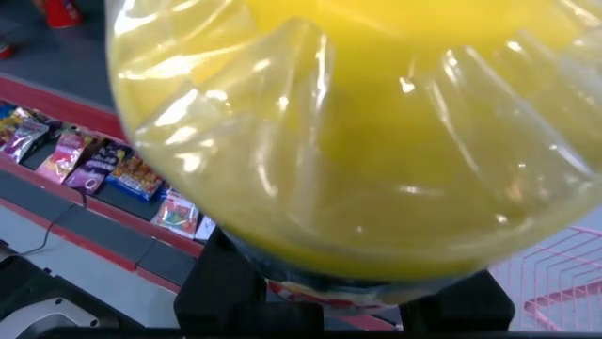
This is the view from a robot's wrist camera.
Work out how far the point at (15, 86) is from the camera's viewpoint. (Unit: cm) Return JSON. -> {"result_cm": 49.0}
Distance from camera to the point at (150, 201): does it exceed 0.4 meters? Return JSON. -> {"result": true}
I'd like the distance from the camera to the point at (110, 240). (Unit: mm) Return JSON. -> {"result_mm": 1199}
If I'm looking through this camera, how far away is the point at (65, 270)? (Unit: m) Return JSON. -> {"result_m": 1.217}
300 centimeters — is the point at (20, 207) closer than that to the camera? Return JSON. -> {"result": true}
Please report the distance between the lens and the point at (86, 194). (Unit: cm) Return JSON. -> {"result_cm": 84.6}
